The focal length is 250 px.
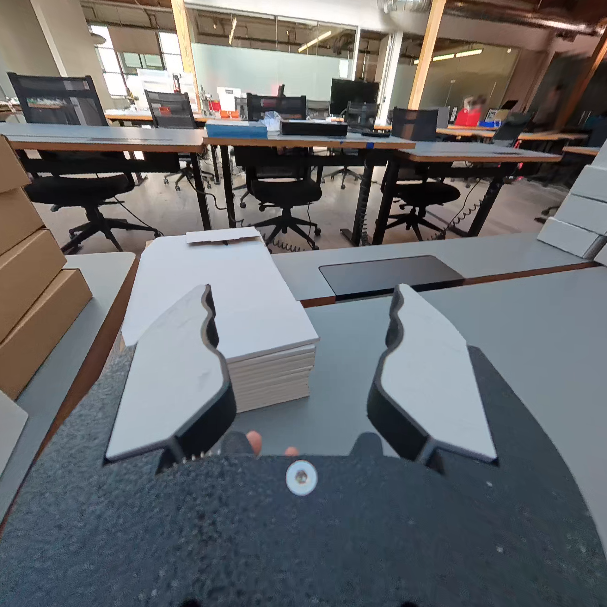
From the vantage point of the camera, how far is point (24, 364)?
220 mm

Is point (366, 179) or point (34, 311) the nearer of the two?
point (34, 311)

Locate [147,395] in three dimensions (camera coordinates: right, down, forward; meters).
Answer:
(-0.042, 0.025, 0.069)

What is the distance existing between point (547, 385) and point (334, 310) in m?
0.256

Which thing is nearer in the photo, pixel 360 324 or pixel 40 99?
pixel 360 324

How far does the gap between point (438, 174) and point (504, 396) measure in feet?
6.671

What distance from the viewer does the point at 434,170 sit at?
5.493 feet

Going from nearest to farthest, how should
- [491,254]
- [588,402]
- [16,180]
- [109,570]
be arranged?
[109,570]
[16,180]
[588,402]
[491,254]

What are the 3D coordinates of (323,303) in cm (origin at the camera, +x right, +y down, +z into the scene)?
(3.2, 0.1, 40.0)

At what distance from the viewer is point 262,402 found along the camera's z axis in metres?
0.240

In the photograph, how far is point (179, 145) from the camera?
1.233 metres

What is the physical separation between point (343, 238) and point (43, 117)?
2.263 meters

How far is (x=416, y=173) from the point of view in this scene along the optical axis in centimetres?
174.3

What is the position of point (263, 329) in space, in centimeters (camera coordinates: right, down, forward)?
(-3.4, 2.2, 21.9)

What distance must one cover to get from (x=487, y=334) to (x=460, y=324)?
3.4 cm

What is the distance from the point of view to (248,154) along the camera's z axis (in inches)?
54.86

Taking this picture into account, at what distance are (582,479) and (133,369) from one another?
335mm

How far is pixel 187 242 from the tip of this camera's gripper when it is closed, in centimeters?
25.5

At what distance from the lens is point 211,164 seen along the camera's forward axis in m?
4.424

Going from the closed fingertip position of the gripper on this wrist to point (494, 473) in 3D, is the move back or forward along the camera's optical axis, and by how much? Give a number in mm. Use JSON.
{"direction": "back", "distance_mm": 90}

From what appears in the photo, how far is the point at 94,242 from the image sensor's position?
2051 millimetres

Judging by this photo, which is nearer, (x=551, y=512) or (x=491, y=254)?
(x=551, y=512)

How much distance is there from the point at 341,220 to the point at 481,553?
286.7cm

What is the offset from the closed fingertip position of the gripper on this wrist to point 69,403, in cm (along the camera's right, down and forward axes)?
(-20.1, 9.7, 7.6)

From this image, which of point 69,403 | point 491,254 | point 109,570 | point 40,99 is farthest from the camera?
point 40,99

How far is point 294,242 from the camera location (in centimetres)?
223.5

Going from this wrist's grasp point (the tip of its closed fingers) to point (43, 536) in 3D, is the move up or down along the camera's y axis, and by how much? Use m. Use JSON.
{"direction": "down", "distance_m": 0.052}
